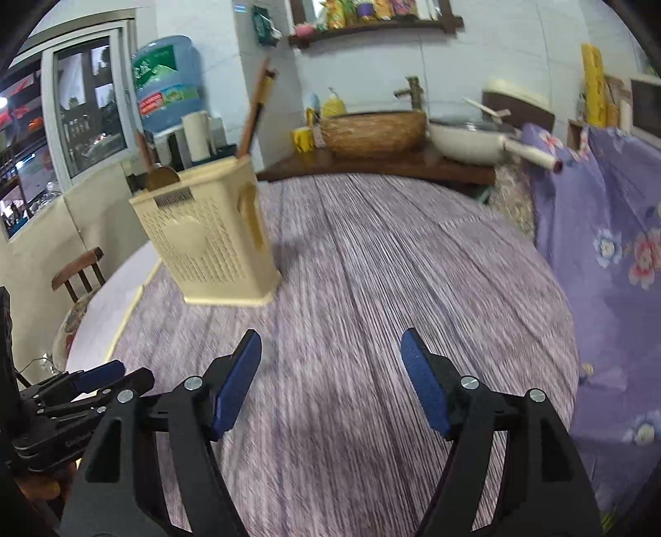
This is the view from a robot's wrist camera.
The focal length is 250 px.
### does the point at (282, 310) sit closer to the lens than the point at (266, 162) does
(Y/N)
Y

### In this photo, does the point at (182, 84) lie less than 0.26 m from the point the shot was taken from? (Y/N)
N

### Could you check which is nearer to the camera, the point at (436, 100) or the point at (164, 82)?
point at (164, 82)

